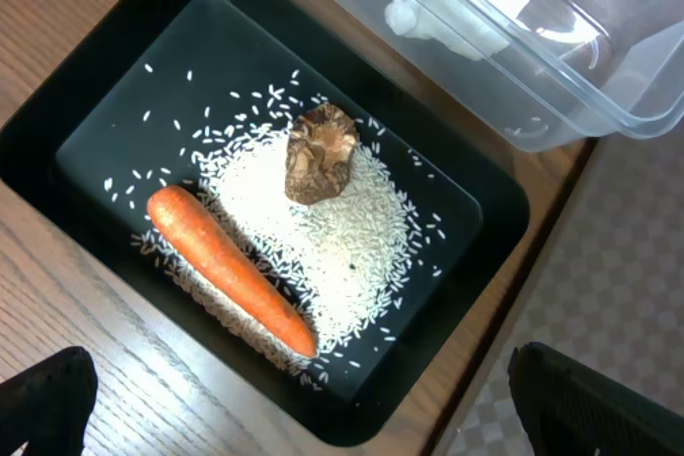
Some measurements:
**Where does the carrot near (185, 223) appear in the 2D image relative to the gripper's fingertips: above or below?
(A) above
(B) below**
(A) above

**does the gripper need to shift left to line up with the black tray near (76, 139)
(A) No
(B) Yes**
(B) Yes

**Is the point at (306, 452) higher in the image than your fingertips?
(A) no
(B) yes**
(A) no

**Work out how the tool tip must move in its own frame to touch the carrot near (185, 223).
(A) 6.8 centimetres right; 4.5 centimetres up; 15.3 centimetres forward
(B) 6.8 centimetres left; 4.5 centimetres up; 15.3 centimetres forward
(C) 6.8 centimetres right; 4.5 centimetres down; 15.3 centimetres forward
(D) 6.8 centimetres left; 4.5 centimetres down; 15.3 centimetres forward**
(D) 6.8 centimetres left; 4.5 centimetres down; 15.3 centimetres forward

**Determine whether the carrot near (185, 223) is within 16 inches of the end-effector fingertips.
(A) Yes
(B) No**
(A) Yes

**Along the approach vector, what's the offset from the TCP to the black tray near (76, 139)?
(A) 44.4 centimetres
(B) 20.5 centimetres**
(B) 20.5 centimetres

